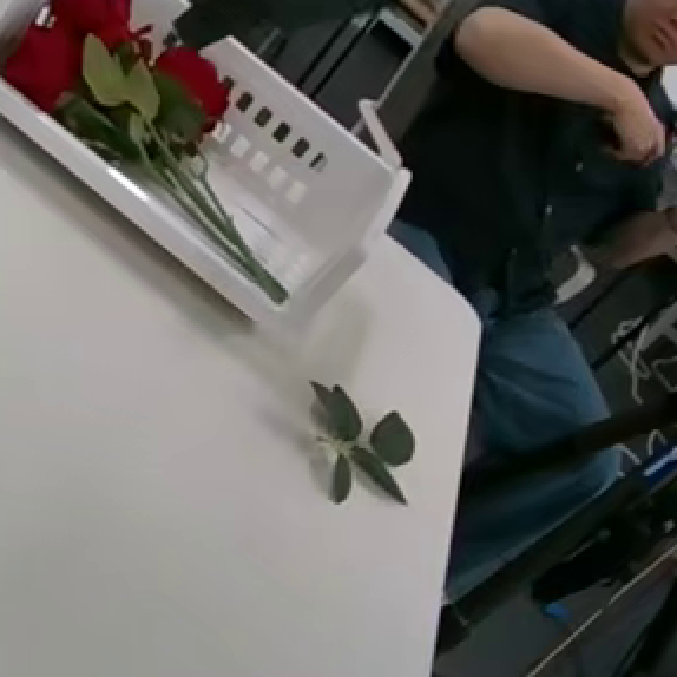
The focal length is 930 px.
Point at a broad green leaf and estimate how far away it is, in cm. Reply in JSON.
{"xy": [395, 442], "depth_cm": 76.5}
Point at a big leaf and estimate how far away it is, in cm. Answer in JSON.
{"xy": [104, 74], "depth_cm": 77.5}
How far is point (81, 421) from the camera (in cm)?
57.1
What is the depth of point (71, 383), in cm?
59.1
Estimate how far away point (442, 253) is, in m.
1.58
